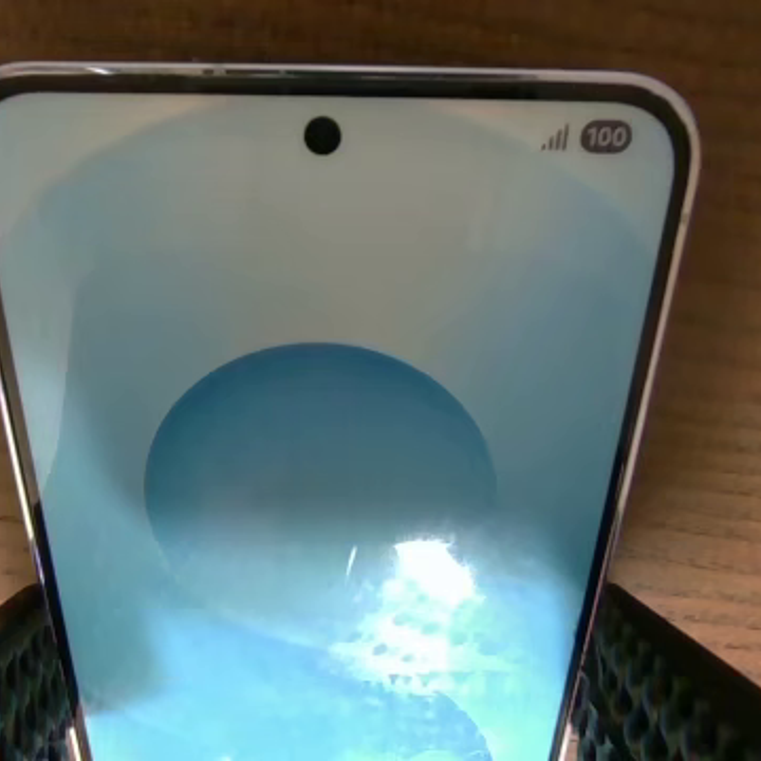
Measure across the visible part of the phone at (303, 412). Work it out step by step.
Real size ~ 7.1 cm
Edge pixels: (3, 412), (641, 412)
Size in the image = 641 - 3 = 638 px
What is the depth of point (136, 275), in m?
0.07
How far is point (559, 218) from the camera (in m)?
0.07
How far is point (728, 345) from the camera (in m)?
0.08
